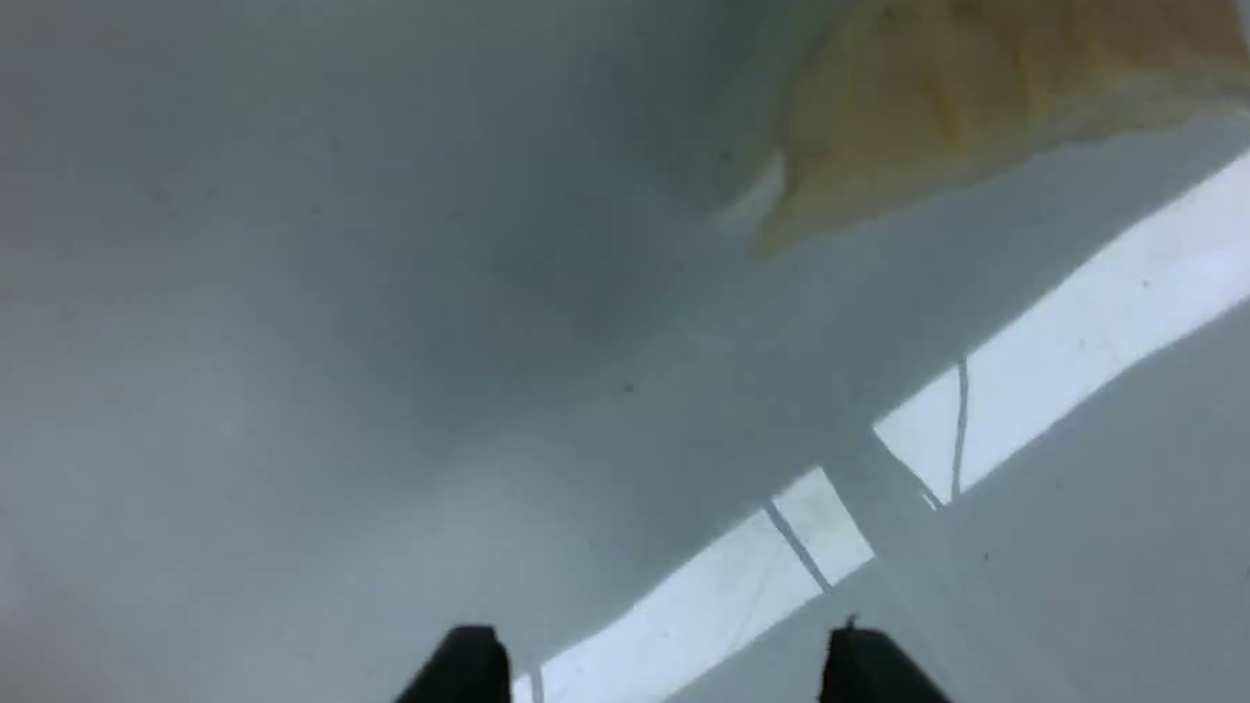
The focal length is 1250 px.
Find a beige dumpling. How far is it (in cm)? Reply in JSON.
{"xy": [1043, 35], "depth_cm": 12.3}
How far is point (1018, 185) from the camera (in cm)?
13.8
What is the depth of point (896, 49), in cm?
12.4
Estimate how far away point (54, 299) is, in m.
0.117
